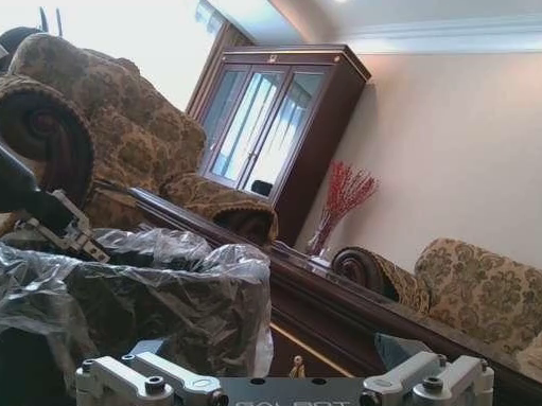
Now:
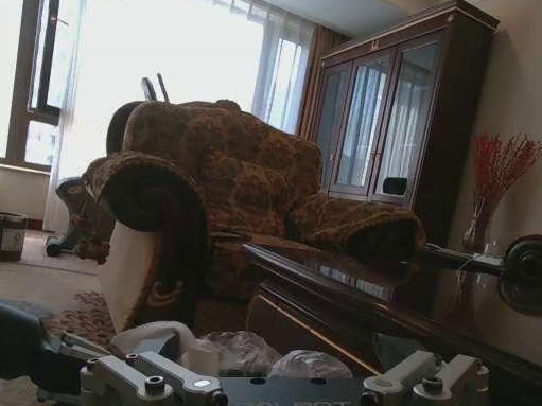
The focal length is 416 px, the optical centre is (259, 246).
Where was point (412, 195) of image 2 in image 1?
[274, 197]
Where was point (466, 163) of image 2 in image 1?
[322, 183]
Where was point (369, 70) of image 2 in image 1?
[263, 79]
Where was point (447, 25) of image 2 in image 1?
[332, 64]
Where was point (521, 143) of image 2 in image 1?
[365, 178]
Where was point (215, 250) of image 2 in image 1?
[95, 194]
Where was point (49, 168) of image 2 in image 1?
out of view
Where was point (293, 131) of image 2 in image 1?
[183, 111]
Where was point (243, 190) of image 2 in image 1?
[128, 149]
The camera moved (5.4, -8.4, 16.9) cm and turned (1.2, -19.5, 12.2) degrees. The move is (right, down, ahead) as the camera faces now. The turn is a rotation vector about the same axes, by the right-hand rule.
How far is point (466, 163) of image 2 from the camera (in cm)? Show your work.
Match in image 1: (322, 183)
Lens distortion: small
With the camera's turn undone = (322, 183) rotated by (-1.2, 19.5, -12.2) degrees = (463, 156)
Disparity in y = 156 - 163 = -7 px, too small to triangulate
Depth by eye ≈ 275.0 cm
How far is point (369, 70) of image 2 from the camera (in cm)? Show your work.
Match in image 1: (263, 79)
Lens distortion: small
With the camera's turn undone = (263, 79) rotated by (-1.2, 19.5, -12.2) degrees = (372, 69)
Disparity in x = 372 - 369 = 3 px, too small to triangulate
Depth by eye ≈ 315.1 cm
